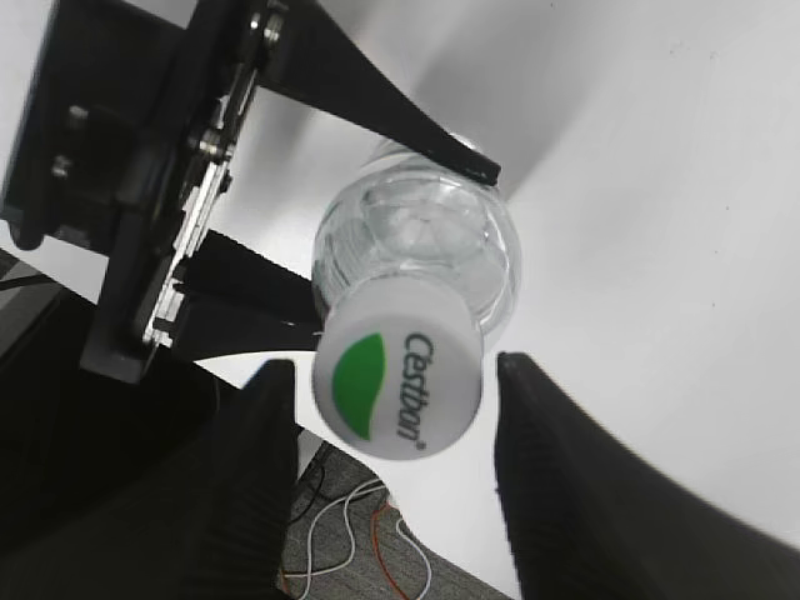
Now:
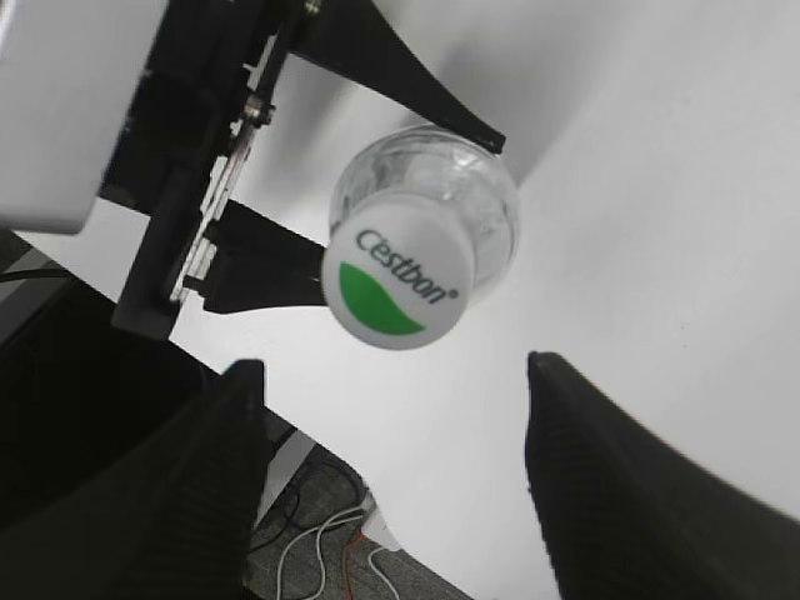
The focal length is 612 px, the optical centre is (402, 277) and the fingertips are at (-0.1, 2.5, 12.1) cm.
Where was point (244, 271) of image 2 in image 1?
[210, 318]
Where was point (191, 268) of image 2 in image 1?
[161, 309]
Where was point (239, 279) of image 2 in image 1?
[205, 325]
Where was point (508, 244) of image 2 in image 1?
[509, 283]
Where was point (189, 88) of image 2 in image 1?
[132, 130]
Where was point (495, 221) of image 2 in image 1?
[494, 258]
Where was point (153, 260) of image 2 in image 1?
[117, 300]
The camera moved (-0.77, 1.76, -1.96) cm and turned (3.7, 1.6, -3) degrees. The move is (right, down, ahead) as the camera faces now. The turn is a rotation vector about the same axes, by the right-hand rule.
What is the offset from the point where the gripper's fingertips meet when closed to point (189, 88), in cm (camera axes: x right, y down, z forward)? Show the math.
In image 1: (132, 130)
Lens distortion: small
Without the rotation = (132, 130) rotated by (-3.7, -1.6, 3) degrees = (122, 155)
Parallax in x = 122 − 189 = -67 px
Pixels from centre = 122 − 402 = -280 px
Depth = (focal length × move right − pixels from centre × move ahead) ÷ parallax = (612 × (-0.77) − (-280) × (-1.96)) ÷ (-67) = (-471.24 − 548.8) ÷ (-67) = -1020.04 ÷ (-67) = 15.2 cm
Right of the camera = (x − centre x) × depth ÷ focal length = (189 − 402) × 15.2 ÷ 612 = -5.3 cm
Down from the camera = (y − centre y) × depth ÷ focal length = (88 − 277) × 15.2 ÷ 612 = -4.7 cm
From the fingertips = (right, down, depth) − fingertips = (-5.3, -4.7, 15.2) − (-0.1, 2.5, 12.1) = (-5.2, -7.2, 3.1) cm
Between the fingers? no
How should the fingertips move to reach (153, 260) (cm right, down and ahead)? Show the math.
In image 1: (117, 300)
Lens distortion: small
Without the rotation = (117, 300) rotated by (-3.7, -1.6, 3) degrees = (93, 325)
Parallax in y = 325 − 260 = 65 px
Pixels from centre = 325 − 277 = 48 px
Depth = (focal length × move down − pixels from centre × move ahead) ÷ parallax = (612 × 1.76 − 48 × (-1.96)) ÷ 65 = (1077.12 − (-94.08)) ÷ 65 = 1171.2 ÷ 65 = 18.0 cm
Right of the camera = (x − centre x) × depth ÷ focal length = (153 − 402) × 18.0 ÷ 612 = -7.3 cm
Down from the camera = (y − centre y) × depth ÷ focal length = (260 − 277) × 18.0 ÷ 612 = -0.5 cm
From the fingertips = (right, down, depth) − fingertips = (-7.3, -0.5, 18.0) − (-0.1, 2.5, 12.1) = (-7.2, -3.0, 5.9) cm
Between the fingers? no
